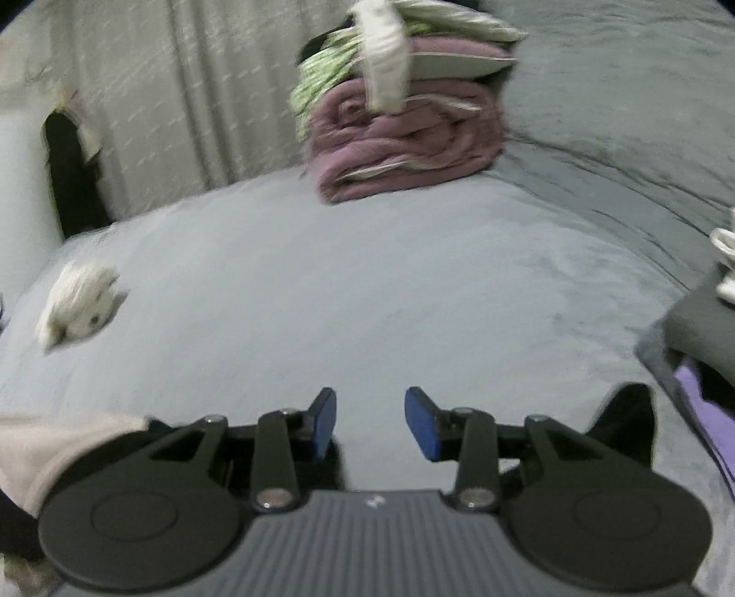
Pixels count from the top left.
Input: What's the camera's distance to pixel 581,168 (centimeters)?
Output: 54.6 cm
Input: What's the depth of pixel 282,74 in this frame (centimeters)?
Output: 179.6 cm
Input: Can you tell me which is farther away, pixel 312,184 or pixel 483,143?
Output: Pixel 312,184
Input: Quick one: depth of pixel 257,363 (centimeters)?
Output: 36.8 cm
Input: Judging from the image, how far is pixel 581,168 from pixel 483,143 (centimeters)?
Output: 33.4 cm
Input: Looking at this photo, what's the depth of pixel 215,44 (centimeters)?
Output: 153.8 cm
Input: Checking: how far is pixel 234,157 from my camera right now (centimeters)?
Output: 201.9 cm
